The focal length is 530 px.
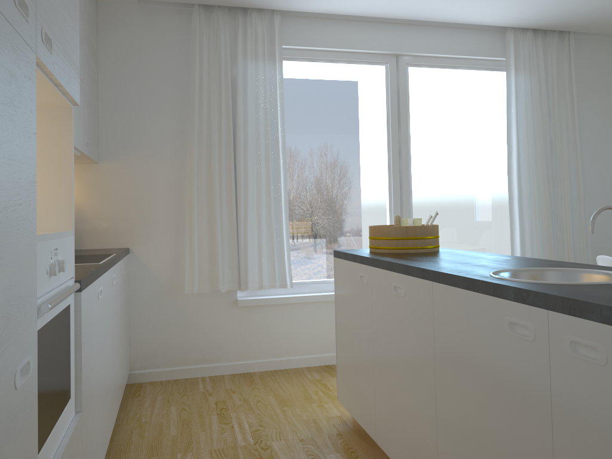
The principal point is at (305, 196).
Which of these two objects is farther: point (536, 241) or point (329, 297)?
point (536, 241)

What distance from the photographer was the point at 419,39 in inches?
172

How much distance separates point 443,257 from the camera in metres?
2.40

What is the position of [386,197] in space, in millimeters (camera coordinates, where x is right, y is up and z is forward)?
(665, -12, 4340)

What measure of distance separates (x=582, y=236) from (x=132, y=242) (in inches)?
147

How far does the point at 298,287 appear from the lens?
410cm

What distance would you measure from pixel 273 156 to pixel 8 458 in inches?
122

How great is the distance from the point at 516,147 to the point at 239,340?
9.08 feet

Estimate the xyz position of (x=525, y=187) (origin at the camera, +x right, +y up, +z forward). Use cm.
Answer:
(185, 7, 446)

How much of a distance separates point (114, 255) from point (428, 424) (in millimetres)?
1933

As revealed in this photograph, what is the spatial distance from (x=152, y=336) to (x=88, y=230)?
34.2 inches

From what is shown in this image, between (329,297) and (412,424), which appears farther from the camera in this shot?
(329,297)

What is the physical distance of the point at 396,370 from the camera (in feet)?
7.21

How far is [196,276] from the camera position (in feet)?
12.4

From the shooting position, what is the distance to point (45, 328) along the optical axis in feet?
4.54

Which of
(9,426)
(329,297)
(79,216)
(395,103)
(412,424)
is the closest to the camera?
(9,426)

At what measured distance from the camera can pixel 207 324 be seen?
3.86m

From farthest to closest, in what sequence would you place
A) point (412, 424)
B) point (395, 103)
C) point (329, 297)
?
point (395, 103) → point (329, 297) → point (412, 424)

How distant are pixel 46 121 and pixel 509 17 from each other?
3.70 metres

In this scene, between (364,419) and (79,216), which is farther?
(79,216)

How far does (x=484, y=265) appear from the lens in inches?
78.4

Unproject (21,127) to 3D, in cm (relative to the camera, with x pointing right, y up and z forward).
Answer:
(-60, 15, 112)

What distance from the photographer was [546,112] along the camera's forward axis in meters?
4.53
